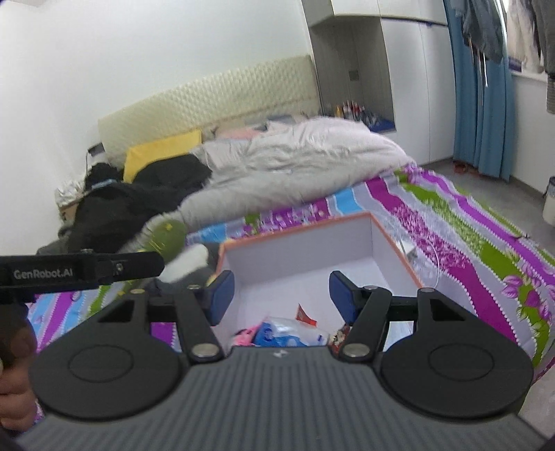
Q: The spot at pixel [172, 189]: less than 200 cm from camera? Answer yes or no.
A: yes
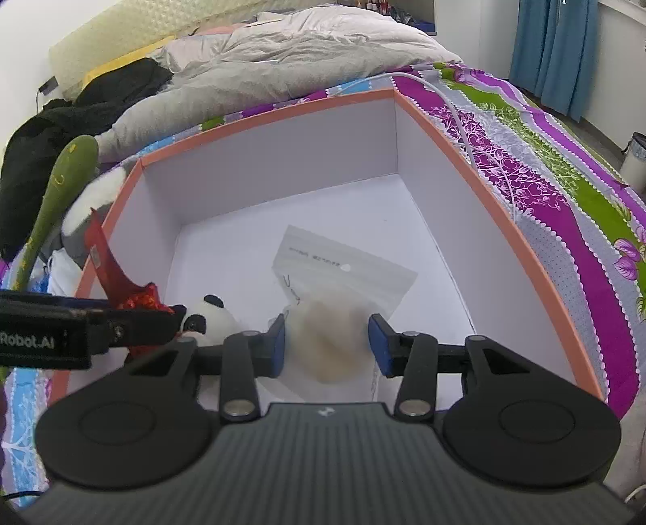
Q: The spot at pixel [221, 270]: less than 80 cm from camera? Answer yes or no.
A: yes
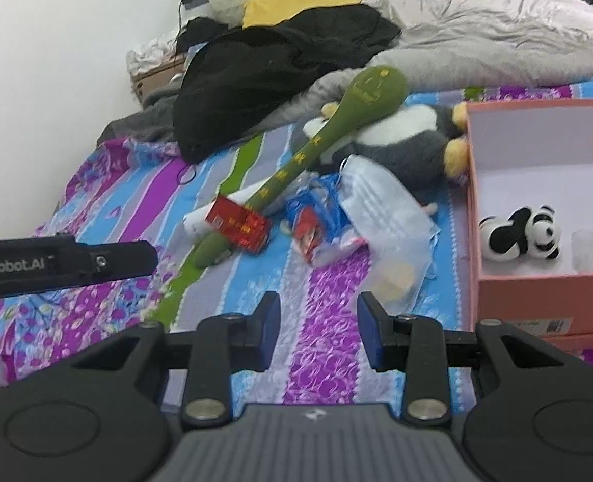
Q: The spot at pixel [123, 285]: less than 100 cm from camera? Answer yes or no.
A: yes
